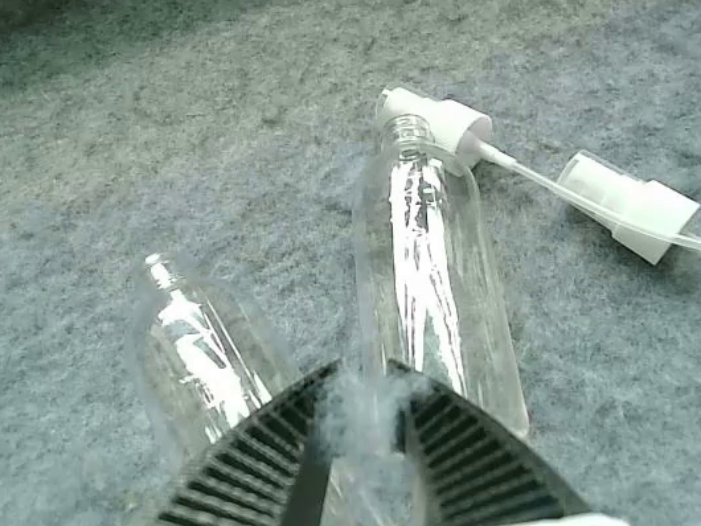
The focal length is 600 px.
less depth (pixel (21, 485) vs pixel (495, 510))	pixel (495, 510)
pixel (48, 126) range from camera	271 mm
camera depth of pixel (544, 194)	213 mm
